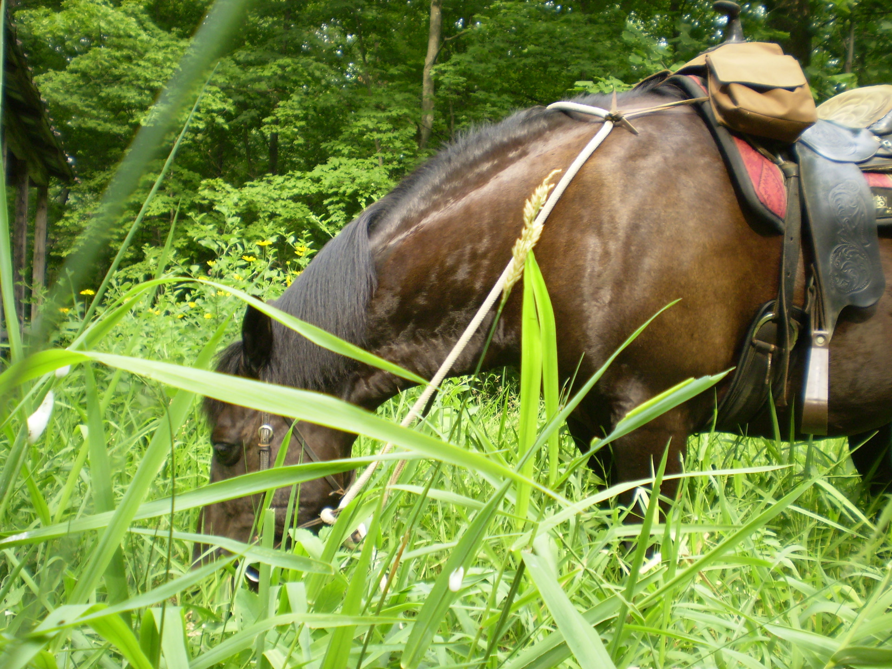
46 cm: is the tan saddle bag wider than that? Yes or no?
no
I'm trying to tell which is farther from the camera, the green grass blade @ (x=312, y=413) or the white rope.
In terms of distance to the camera, between the green grass blade @ (x=312, y=413) and the white rope the larger belongs to the white rope.
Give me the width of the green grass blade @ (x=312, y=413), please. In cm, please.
The width across the green grass blade @ (x=312, y=413) works out to 2.2 cm.
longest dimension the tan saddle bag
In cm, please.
End to end, the tan saddle bag spans about 30.3 cm.
